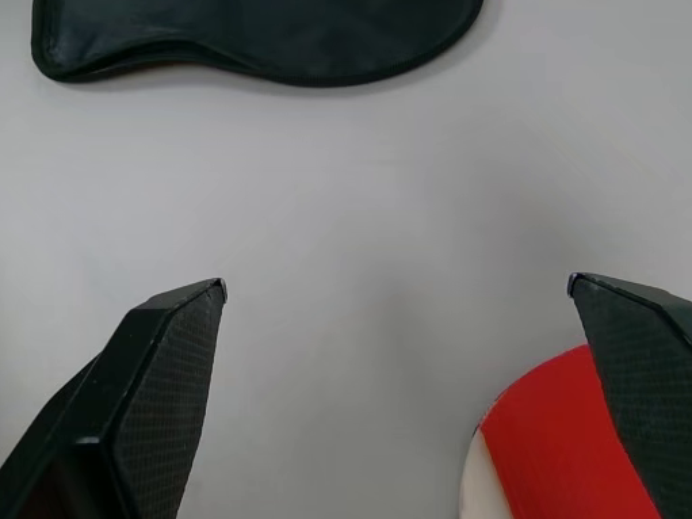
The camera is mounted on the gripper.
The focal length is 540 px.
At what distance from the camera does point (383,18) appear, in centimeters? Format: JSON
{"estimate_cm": 28.3}
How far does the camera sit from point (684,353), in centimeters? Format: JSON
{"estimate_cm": 7.0}
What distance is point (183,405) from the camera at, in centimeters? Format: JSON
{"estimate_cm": 8.0}
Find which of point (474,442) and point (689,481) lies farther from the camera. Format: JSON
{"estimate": "point (474,442)"}
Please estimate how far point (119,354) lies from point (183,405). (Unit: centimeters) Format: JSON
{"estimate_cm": 1.5}
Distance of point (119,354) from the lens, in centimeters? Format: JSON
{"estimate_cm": 6.9}
